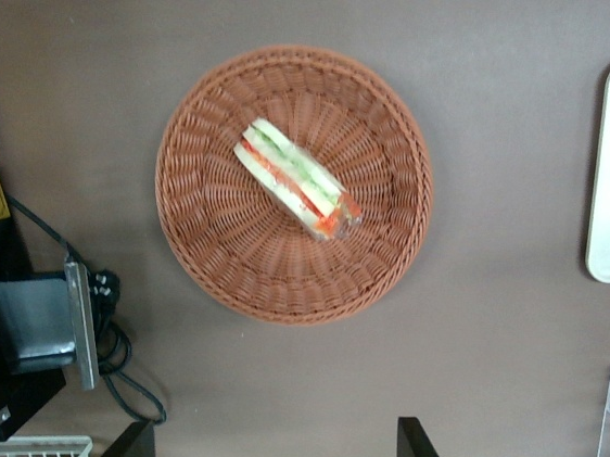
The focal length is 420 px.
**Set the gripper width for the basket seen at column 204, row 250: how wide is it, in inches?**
11.4 inches.

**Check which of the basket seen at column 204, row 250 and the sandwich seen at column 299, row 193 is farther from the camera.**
The basket.

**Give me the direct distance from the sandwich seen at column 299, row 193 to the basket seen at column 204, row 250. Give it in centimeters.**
15.7 centimeters.

